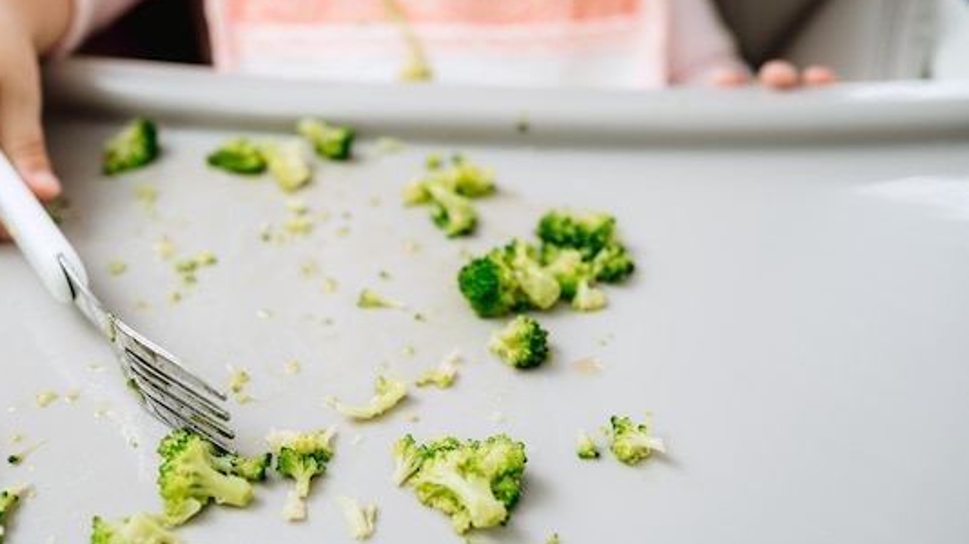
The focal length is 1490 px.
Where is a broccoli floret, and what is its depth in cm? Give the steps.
Pixel: (465, 477)
Edges: (398, 463), (519, 488)
Span in the image = sqrt((519 - 398)^2 + (488 - 463)^2) = 124 px
Real span: about 3.1 cm
Distance = focal length * real span / span in the image = 1490 * 3.1 / 124 = 37.2 cm
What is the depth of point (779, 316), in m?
0.428
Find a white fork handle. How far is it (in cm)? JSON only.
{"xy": [28, 222], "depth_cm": 43.3}
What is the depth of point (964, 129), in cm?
49.3
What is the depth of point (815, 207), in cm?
47.1
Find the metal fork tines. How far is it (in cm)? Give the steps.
Pixel: (156, 372)
Edges: (58, 256), (231, 450)
Span in the image = sqrt((231 - 58)^2 + (450 - 256)^2) = 260 px
Real span: about 6.8 cm
Distance = focal length * real span / span in the image = 1490 * 6.8 / 260 = 39.0 cm
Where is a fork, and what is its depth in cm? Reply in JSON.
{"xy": [73, 285], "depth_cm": 42.2}
